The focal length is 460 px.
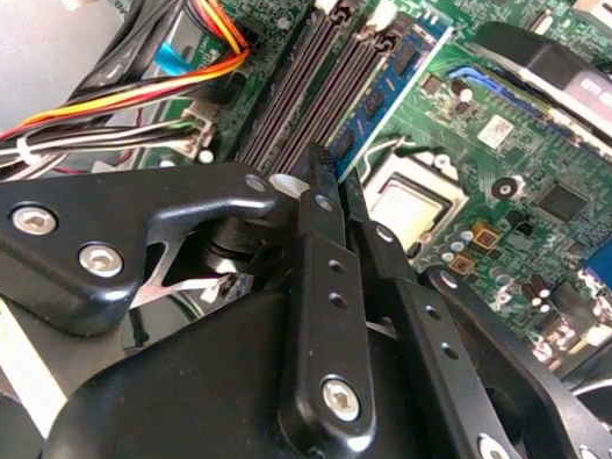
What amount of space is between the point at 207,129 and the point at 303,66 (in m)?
0.05

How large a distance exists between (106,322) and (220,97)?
0.13 meters

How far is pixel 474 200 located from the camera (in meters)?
0.23

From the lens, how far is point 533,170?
21.8 centimetres

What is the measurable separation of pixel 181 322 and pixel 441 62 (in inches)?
7.90

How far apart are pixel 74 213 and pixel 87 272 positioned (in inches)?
0.56

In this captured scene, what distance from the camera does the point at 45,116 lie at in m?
0.14

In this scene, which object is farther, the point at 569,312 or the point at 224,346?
the point at 569,312

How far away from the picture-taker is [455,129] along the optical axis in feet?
0.68

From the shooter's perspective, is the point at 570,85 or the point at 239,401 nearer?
the point at 239,401

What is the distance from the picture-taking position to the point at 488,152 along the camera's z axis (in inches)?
8.37

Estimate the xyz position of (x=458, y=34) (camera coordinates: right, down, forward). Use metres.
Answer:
(0.062, -0.079, 0.184)

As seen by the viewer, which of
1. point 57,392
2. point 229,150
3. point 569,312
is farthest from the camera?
point 569,312

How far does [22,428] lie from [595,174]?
1.040 ft

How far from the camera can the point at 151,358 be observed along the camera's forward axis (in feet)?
0.22

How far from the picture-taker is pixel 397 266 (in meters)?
0.12

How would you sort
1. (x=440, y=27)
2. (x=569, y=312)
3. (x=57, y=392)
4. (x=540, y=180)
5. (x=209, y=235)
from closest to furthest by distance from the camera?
(x=57, y=392)
(x=209, y=235)
(x=440, y=27)
(x=540, y=180)
(x=569, y=312)

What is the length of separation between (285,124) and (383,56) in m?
0.05

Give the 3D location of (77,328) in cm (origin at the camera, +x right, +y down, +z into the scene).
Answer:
(-3.5, 1.5, 7.1)

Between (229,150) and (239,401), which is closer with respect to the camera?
(239,401)

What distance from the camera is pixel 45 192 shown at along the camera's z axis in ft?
0.26

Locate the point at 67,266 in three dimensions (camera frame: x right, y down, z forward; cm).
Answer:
(-3.6, 0.6, 6.9)

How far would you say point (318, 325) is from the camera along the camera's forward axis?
3.09 inches
